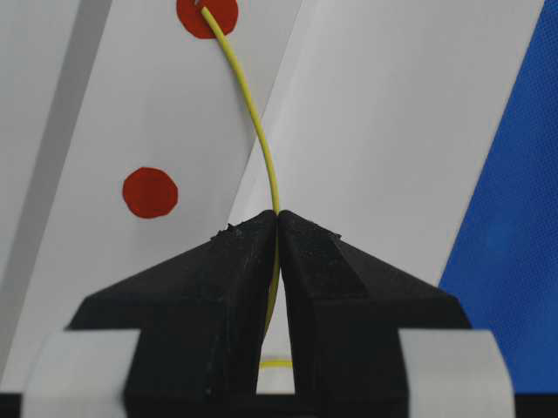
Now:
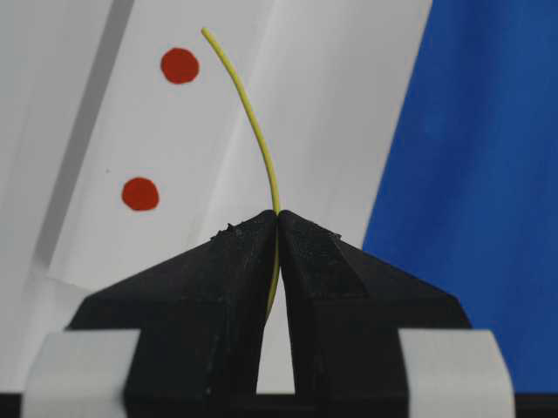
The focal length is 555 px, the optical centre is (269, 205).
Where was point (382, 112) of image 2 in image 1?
[437, 225]
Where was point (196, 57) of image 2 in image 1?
[175, 179]
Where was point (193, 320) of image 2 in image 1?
on the gripper
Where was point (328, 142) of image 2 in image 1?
hidden
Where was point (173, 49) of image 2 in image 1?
[141, 168]
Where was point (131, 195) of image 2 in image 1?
hidden
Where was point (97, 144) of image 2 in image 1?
[35, 300]
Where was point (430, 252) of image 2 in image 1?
hidden
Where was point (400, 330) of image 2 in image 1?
on the gripper
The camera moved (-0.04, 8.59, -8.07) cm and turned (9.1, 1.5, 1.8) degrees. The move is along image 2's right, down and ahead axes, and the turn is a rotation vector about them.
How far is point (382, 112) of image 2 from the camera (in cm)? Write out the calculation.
Same point in image 1: (437, 225)
Lens distortion: small
Corrected for the turn = (437, 225) rotated by (-9.1, -1.5, -1.8) degrees = (426, 309)
Disparity in y = 309 − 112 = 197 px
Pixels from centre = 309 − 205 = 104 px
Depth = (focal length × move down − pixels from centre × move ahead) ÷ disparity = (555 × 8.59 − 104 × (-8.07)) ÷ 197 = (4767.45 − (-839.28)) ÷ 197 = 5606.73 ÷ 197 = 28.5 cm
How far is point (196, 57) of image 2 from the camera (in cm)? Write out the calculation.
Same point in image 1: (175, 179)
Lens distortion: small
Corrected for the turn = (175, 179) rotated by (-9.1, -1.5, -1.8) degrees = (160, 271)
Disparity in y = 271 − 57 = 214 px
Pixels from centre = 271 − 205 = 66 px
Depth = (focal length × move down − pixels from centre × move ahead) ÷ disparity = (555 × 8.59 − 66 × (-8.07)) ÷ 214 = (4767.45 − (-532.62)) ÷ 214 = 5300.07 ÷ 214 = 24.8 cm
